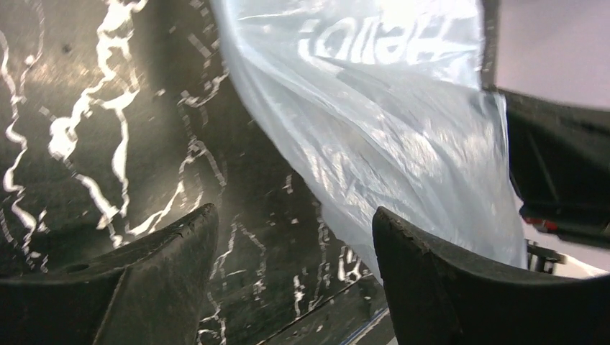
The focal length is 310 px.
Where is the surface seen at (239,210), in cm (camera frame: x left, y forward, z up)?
(4.5, 23.7, -2.7)

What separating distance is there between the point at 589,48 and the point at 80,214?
31.64 inches

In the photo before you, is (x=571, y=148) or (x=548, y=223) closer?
(x=571, y=148)

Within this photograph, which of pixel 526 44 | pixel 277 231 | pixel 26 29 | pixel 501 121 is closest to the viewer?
pixel 26 29

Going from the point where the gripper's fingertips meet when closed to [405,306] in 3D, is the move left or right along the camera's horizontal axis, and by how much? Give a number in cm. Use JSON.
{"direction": "right", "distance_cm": 3.8}

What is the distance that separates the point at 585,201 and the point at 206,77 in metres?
0.24

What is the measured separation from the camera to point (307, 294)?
301mm

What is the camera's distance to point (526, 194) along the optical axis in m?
0.21

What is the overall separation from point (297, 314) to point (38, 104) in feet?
0.83

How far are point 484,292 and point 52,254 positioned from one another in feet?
0.63

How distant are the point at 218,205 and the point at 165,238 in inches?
4.93

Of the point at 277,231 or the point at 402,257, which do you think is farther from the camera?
the point at 277,231

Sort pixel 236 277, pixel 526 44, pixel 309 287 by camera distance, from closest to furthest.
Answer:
pixel 236 277
pixel 309 287
pixel 526 44

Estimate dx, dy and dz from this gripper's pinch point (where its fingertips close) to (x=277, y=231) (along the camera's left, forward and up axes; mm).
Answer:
(16, 116, -30)

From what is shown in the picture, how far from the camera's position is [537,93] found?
0.62m

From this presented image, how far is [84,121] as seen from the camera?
16.3cm

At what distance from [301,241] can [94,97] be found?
194mm

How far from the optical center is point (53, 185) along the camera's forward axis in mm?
156

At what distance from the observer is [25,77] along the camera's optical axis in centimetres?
14.5

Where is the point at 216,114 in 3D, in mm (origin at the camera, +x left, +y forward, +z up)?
(57, 215, 42)

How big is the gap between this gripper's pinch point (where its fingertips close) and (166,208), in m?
0.10

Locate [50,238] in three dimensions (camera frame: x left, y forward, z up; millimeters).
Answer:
(128, 158, -33)

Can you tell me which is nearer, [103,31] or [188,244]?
[188,244]

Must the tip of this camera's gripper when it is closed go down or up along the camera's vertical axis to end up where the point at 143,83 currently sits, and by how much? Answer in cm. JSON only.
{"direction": "up", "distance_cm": 7.2}

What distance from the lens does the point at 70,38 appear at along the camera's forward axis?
155 millimetres

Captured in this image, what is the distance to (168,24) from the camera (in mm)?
187

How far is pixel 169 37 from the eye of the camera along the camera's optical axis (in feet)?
0.62
